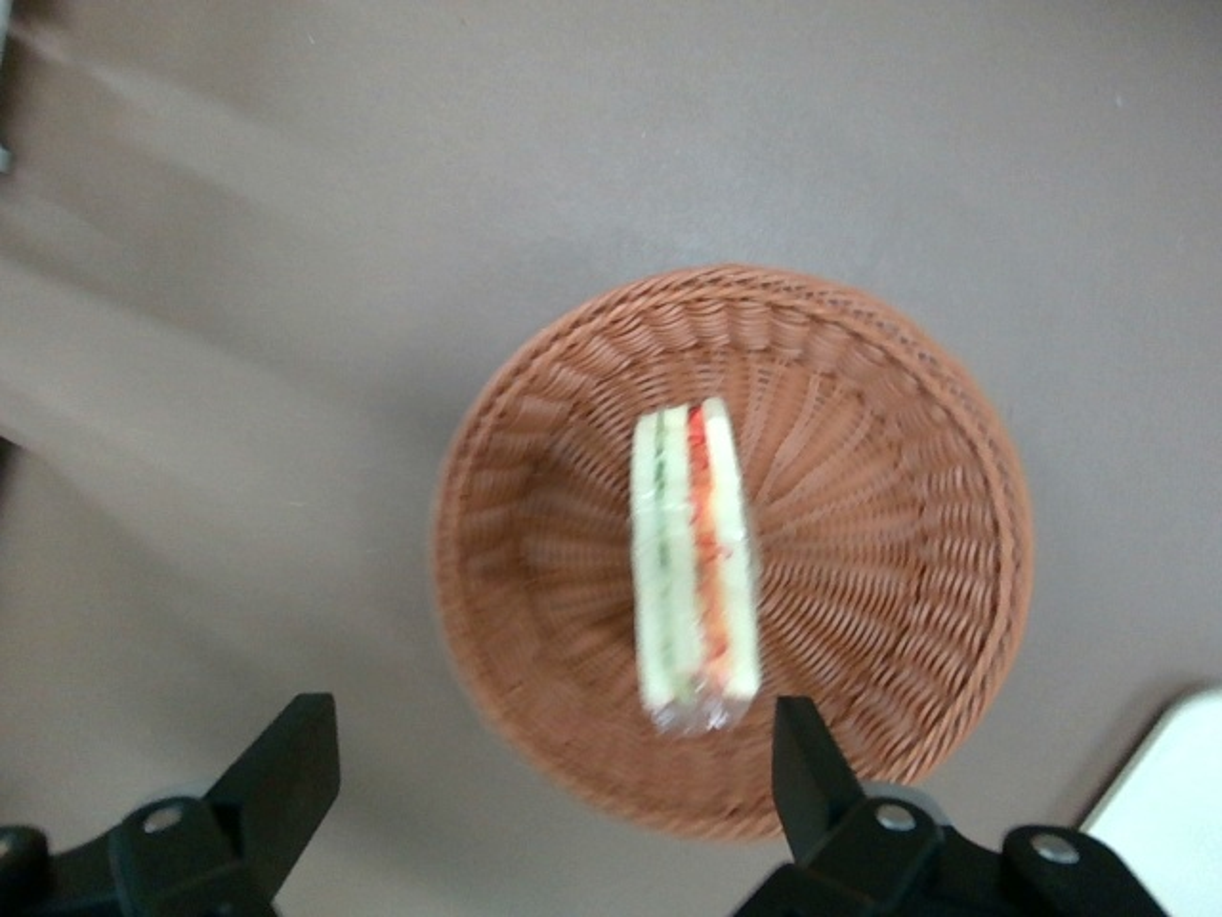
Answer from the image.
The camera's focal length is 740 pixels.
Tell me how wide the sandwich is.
The sandwich: about 5cm.

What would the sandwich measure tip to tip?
It measures roughly 15cm.

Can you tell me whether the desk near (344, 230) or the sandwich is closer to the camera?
Going with the sandwich.

